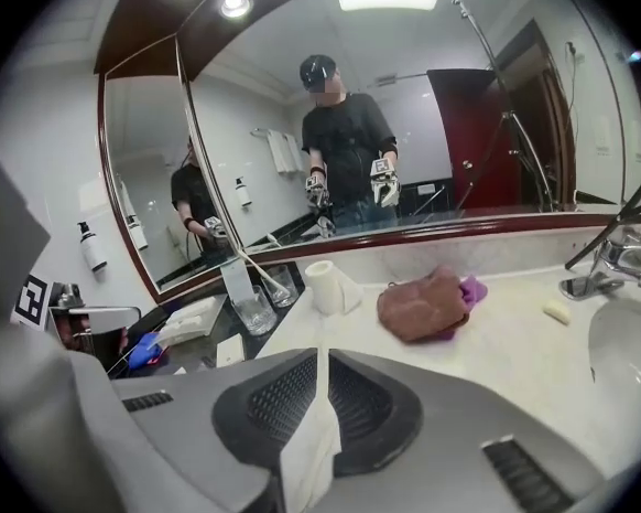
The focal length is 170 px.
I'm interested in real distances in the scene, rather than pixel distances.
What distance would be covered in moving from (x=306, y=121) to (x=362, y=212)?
642 mm

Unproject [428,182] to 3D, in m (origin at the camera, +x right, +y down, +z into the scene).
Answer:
(1.449, -1.009, 1.901)

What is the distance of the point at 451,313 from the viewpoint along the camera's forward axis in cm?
18.9

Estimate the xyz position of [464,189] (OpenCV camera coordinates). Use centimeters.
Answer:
(125.1, -60.5, 112.8)

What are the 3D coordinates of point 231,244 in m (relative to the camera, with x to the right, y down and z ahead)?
(-0.311, -0.044, 0.545)

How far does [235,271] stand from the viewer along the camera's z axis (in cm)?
49.3

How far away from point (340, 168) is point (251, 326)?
34.30 inches

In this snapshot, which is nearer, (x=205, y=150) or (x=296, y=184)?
(x=205, y=150)

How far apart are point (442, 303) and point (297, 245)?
1.150 ft

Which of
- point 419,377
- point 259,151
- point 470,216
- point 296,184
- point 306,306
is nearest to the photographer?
point 419,377

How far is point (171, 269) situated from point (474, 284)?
2.077 m

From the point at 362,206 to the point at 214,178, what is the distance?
0.844 meters

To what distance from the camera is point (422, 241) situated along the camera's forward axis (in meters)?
0.312

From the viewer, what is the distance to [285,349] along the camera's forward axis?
11.66 inches

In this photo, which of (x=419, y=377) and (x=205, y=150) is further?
(x=205, y=150)

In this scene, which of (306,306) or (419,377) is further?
(306,306)

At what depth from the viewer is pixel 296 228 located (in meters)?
1.459

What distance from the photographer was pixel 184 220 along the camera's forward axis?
0.840m

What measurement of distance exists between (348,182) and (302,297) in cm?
71.2

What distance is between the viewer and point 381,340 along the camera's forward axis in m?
0.254

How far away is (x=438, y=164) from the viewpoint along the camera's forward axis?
1700 mm

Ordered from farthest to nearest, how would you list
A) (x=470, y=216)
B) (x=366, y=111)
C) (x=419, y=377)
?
(x=366, y=111)
(x=470, y=216)
(x=419, y=377)

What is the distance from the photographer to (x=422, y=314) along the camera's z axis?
0.231m
